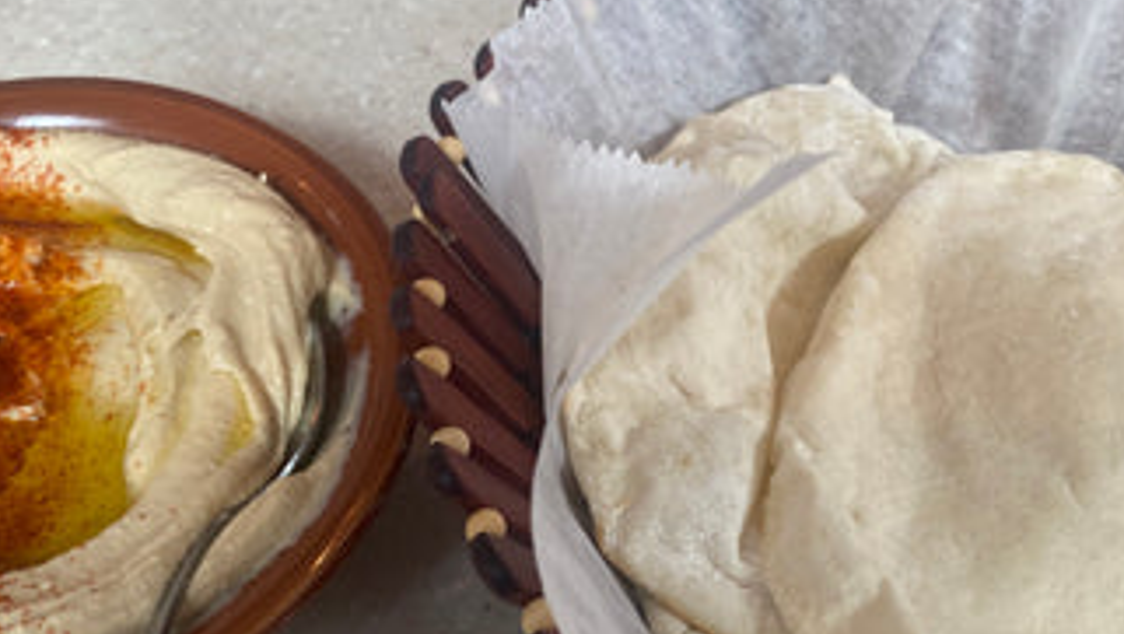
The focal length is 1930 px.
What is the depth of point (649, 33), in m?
0.594
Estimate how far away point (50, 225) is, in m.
0.643
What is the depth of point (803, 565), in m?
0.466
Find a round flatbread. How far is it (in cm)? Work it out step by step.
Position in the image: (733, 355)
Edges: (656, 600), (838, 82)
Span in the image = √((838 - 656)² + (600 - 82)²) = 549 px
Physical span ≈ 14.2 cm
Distance from the camera = focal length · physical span / span in the image = 1930 · 14.2 / 549 = 49.9 cm
